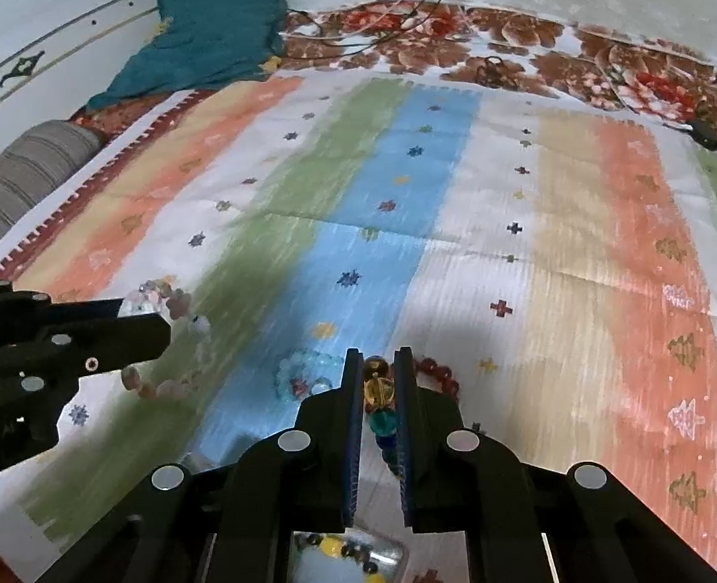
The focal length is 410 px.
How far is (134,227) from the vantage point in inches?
18.50

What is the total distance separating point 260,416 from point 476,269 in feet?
0.756

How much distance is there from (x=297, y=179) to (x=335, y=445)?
45.3cm

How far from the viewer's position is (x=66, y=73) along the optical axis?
74.3 cm

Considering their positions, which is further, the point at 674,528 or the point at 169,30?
the point at 169,30

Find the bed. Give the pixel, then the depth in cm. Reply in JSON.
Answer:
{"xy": [586, 258], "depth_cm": 36.5}

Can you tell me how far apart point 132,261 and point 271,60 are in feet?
1.959

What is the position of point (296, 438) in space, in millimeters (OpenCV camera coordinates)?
(-13, 31, 81)

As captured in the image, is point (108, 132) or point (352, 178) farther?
point (108, 132)

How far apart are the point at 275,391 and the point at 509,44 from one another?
2.674 feet

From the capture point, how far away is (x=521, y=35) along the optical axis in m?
0.711

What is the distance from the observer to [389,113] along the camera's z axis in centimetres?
58.6

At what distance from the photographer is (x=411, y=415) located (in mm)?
90

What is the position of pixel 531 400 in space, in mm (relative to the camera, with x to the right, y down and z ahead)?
(131, 85, 285)

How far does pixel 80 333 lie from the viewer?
11.1 cm

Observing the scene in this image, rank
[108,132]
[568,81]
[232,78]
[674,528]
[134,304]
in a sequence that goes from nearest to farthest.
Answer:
[134,304] → [674,528] → [568,81] → [108,132] → [232,78]

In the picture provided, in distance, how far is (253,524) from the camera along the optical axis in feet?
0.193

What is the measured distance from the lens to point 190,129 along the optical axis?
63.0 cm

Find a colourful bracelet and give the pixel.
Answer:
[378,394]
